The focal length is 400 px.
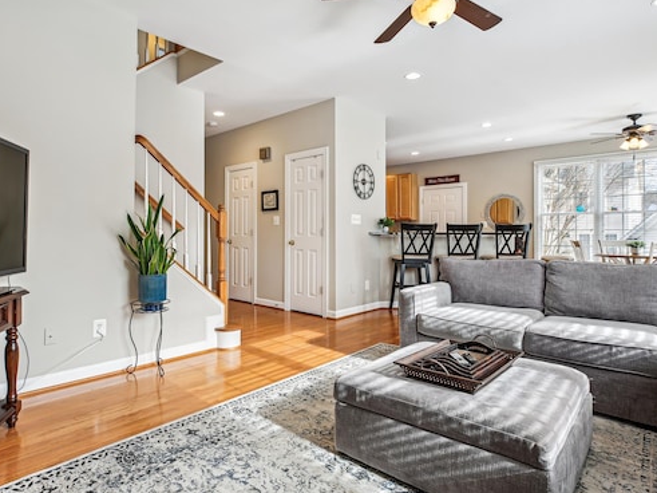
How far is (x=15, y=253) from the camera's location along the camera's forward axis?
2172 millimetres

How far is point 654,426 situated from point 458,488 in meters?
1.39

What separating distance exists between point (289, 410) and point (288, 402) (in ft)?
0.36

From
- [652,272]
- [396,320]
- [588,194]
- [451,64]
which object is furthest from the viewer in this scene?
[588,194]

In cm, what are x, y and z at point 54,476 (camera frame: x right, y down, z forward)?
(-115, 96, 165)

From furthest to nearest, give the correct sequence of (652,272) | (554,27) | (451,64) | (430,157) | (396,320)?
(430,157) > (396,320) > (451,64) > (554,27) > (652,272)

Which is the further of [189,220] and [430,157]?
[430,157]

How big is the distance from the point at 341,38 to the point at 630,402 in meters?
3.16

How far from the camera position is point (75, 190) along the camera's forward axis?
2690 millimetres

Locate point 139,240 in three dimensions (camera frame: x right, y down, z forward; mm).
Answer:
(-1378, -46, 2872)

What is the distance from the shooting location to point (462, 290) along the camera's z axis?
346 cm

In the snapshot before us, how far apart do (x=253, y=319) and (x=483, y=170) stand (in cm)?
586

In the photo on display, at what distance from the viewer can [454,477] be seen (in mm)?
1516

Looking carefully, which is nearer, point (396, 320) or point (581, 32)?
point (581, 32)

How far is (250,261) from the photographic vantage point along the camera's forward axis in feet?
19.3

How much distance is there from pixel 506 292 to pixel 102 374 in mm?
3094

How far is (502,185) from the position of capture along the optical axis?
807cm

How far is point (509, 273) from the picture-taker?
3.27 metres

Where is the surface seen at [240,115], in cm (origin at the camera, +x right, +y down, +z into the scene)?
(-123, -180, 546)

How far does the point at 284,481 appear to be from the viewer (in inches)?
65.4

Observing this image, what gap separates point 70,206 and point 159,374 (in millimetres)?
1339

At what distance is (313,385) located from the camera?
8.88 ft

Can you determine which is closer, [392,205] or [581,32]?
[581,32]
